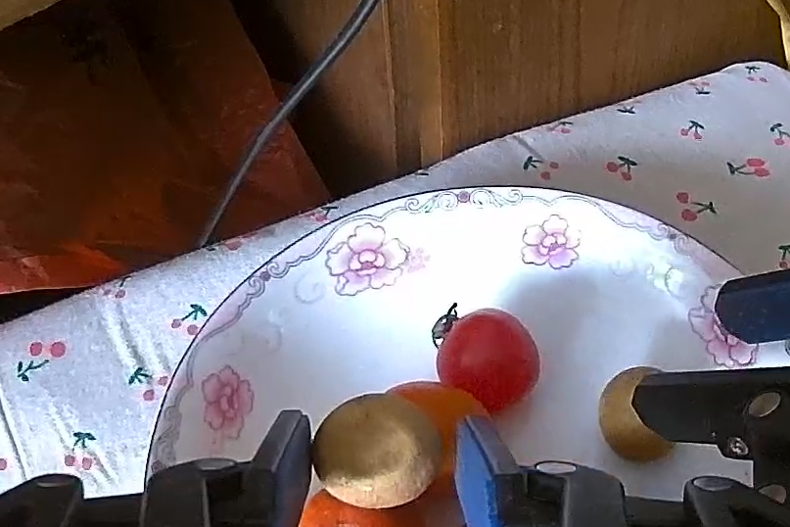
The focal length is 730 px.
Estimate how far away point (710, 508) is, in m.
0.086
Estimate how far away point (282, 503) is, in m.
0.114
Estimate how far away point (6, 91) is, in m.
0.257
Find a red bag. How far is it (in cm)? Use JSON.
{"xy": [71, 153], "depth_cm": 26.7}
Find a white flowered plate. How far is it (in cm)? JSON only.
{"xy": [610, 290], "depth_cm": 22.0}
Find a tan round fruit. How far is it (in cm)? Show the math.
Position in the image: (376, 449)
Opposite edges: (376, 394), (376, 508)
Apparent span = 508 − 394 = 114 px
Real span ≈ 2.6 cm
Depth = focal length × real span / apparent span = 730 × 2.6 / 114 = 16.6 cm
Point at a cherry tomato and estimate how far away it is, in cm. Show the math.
Position in the image: (489, 357)
Opposite edges: (438, 324), (534, 385)
Apparent span = √((534 − 438)² + (385 − 324)²) = 114 px
Real span ≈ 3.2 cm
Depth = focal length × real span / apparent span = 730 × 3.2 / 114 = 20.5 cm
